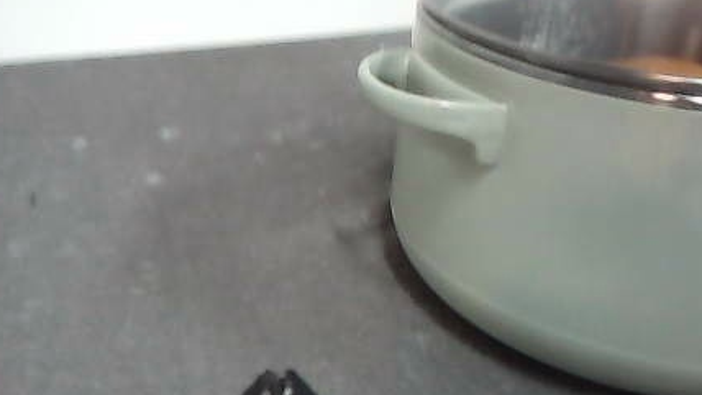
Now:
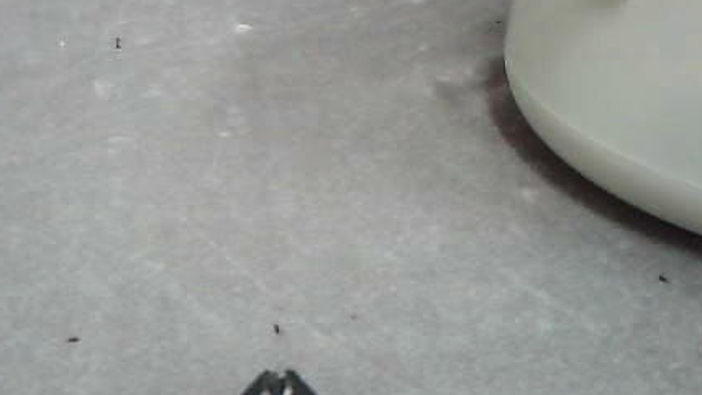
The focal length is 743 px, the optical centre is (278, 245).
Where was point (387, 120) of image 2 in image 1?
[292, 268]
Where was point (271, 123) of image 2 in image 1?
[182, 277]
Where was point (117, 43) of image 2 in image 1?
[32, 200]
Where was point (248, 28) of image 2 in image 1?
[158, 179]
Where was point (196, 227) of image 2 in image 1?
[110, 392]
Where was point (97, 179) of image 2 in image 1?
[12, 347]
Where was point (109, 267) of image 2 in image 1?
out of view
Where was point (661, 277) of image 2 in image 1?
out of view
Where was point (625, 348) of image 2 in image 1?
out of view
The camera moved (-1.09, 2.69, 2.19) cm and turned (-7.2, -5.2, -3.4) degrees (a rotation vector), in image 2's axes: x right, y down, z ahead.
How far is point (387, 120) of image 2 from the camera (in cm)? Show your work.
Same point in image 1: (292, 268)
Lens distortion: small
With the camera's turn undone = (292, 268) rotated by (7.2, 5.2, 3.4) degrees = (361, 177)
Parallax in y = 177 − 120 = 57 px
Pixels from centre = 177 − 245 = -68 px
Depth = (focal length × move down − pixels from centre × move ahead) / parallax = (743 × 2.69 − (-68) × 2.19) / 57 = (1998.67 − (-148.92)) / 57 = 2147.59 / 57 = 37.7 cm
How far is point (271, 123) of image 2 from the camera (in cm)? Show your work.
Same point in image 1: (182, 277)
Lens distortion: small
With the camera's turn undone = (182, 277) rotated by (7.2, 5.2, 3.4) degrees = (251, 180)
Parallax in y = 180 − 123 = 57 px
Pixels from centre = 180 − 245 = -65 px
Depth = (focal length × move down − pixels from centre × move ahead) / parallax = (743 × 2.69 − (-65) × 2.19) / 57 = (1998.67 − (-142.35)) / 57 = 2141.02 / 57 = 37.6 cm
